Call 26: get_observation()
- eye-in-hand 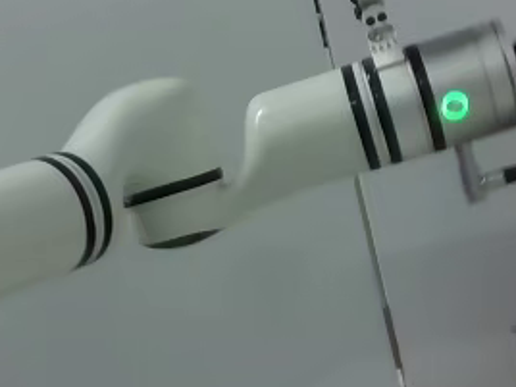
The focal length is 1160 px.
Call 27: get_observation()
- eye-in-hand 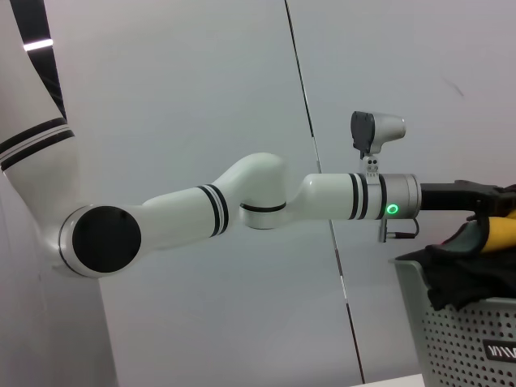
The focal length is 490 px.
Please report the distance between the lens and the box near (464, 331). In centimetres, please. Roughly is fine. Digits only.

55

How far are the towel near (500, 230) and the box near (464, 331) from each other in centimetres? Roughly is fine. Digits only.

12

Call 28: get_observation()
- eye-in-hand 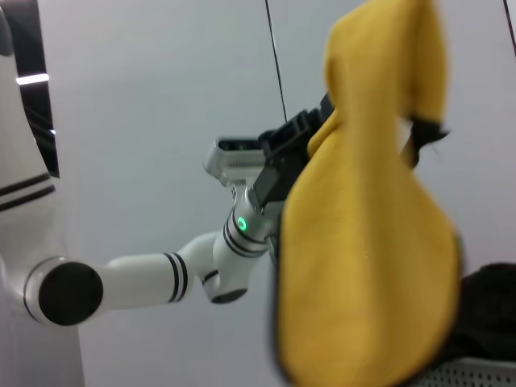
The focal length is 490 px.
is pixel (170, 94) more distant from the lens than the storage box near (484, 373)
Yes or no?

Yes.

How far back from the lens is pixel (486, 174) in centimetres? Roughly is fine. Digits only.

78

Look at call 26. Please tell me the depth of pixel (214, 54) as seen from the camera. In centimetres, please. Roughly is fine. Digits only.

79

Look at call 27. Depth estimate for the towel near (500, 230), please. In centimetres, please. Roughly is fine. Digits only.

55

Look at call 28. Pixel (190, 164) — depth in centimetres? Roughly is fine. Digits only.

80

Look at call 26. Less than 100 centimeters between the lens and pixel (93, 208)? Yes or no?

Yes.

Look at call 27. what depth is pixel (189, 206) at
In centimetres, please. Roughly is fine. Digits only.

47

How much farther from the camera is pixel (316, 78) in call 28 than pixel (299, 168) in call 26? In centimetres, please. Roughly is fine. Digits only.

26

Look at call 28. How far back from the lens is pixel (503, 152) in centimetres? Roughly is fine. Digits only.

78

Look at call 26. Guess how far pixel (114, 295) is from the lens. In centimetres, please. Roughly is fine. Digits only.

79

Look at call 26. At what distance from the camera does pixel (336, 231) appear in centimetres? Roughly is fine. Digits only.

79

